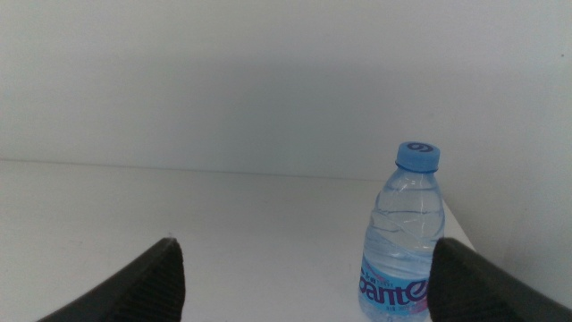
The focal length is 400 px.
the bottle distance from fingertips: 224mm
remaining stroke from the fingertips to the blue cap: 190mm
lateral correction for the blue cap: 93mm to the right
